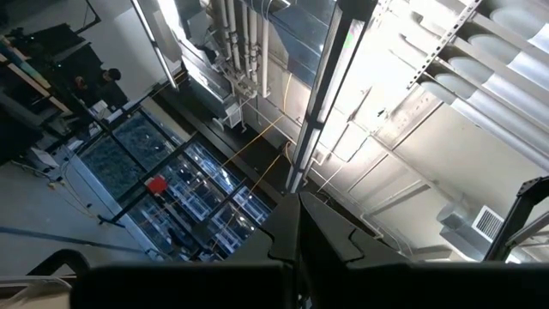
### Tell me the distance between the camera and the spot at pixel column 460, row 29. Report lengths in centimetres. Answer in JSON.
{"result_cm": 180}

### Tell me the distance between the camera and the spot at pixel column 102, row 116. Report lengths in centimetres. Answer in JSON.
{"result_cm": 397}

### Tell me the distance between the camera and the spot at pixel column 351, row 228. Report lengths in centimetres. Answer in JSON.
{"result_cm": 7}

### Tell me the distance between the camera and the spot at pixel column 419, row 152. Report lengths in centimetres. Answer in JSON.
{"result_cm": 285}

### Tell me the distance between the camera and the spot at pixel column 416, row 82. Report lengths in centimetres. Answer in JSON.
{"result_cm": 221}

### Tell me the distance between the camera and the spot at pixel column 296, row 82. Report lengths in centimetres. Answer in JSON.
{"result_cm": 350}

